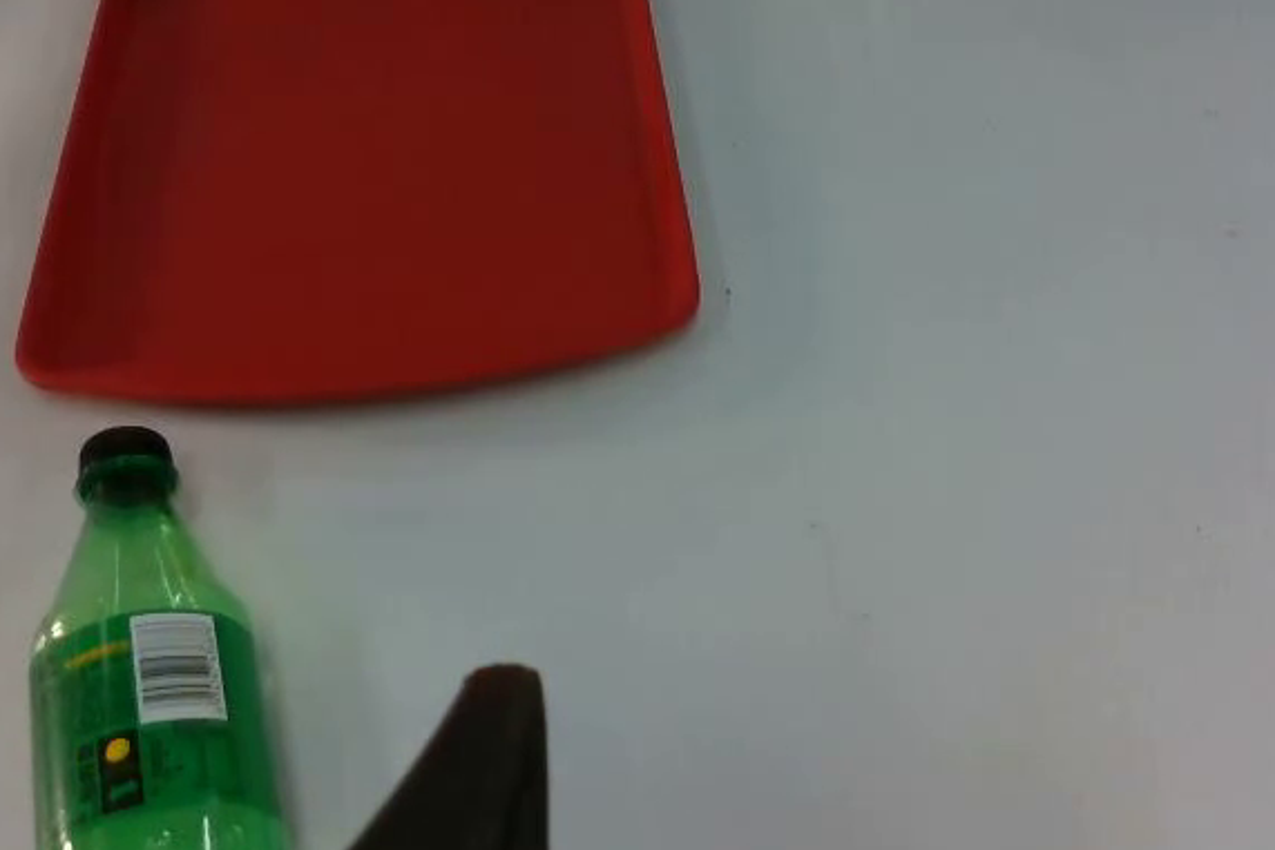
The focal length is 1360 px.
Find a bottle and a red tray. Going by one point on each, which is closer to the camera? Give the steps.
Bottle: at (148, 715), depth ≈ 37.0 cm
Red tray: at (371, 161), depth ≈ 58.9 cm
Depths: 37.0 < 58.9
Closer to the camera: bottle
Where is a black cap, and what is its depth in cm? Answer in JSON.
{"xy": [108, 445], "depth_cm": 44.3}
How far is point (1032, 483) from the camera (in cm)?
46.8
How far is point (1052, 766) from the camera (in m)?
0.403
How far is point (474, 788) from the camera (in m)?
0.092
